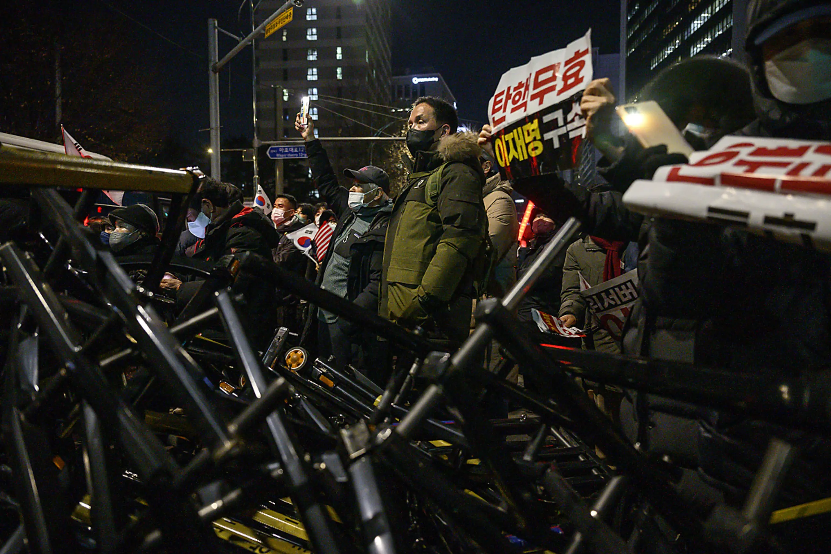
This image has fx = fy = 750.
- Could you estimate how far the black baseball cap seen at (137, 218) is from the camera?
A: 148 centimetres
B: 231 centimetres
C: 363 centimetres
- C: 363 centimetres
